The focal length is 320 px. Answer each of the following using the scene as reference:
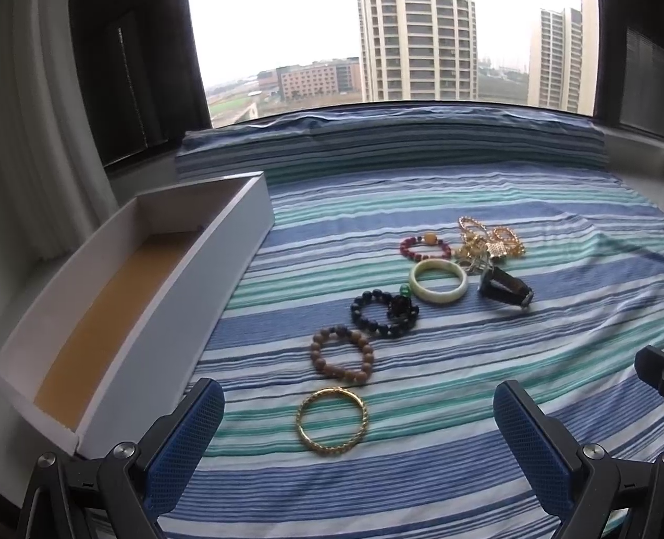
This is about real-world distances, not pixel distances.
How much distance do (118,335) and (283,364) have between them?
0.924 ft

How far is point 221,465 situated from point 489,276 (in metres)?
0.361

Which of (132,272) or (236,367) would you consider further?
(132,272)

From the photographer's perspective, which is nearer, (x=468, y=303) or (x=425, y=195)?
(x=468, y=303)

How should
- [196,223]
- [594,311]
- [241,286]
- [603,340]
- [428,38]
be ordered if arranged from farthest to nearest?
[428,38]
[196,223]
[241,286]
[594,311]
[603,340]

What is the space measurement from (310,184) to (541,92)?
808 millimetres

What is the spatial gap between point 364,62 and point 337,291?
2.285 ft

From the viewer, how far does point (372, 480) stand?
22.6 centimetres

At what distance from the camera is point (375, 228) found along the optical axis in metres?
0.531

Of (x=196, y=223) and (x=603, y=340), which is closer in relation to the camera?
(x=603, y=340)

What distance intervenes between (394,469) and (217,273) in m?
0.314

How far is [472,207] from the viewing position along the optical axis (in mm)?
553

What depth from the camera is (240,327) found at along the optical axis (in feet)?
1.284

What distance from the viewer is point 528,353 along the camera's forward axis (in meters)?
0.296

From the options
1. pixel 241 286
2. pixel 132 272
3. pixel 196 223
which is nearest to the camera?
pixel 241 286

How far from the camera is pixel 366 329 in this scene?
0.362 metres

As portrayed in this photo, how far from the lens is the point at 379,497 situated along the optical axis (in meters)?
0.212

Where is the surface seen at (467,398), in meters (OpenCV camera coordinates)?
(0.130, 0.124, 0.272)

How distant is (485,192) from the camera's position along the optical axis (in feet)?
1.949

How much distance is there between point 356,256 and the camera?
1.561ft

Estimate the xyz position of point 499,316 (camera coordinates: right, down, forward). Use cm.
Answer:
(20.1, 5.5, 34.5)

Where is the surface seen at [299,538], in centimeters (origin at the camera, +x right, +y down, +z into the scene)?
(-3.2, 21.4, 19.0)

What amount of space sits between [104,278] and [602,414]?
2.590ft
